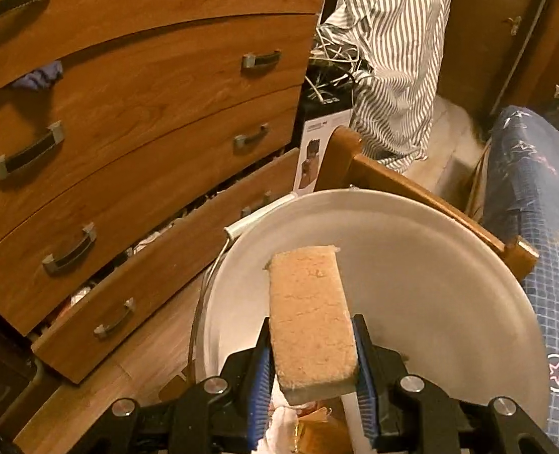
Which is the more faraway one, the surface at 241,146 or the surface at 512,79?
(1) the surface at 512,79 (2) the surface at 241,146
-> 1
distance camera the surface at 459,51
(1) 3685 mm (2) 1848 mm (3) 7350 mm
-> 2
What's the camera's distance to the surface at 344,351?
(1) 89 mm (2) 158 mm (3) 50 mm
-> 1
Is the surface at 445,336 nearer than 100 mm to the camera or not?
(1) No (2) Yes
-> 1
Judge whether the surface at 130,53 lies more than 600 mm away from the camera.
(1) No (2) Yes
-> 1
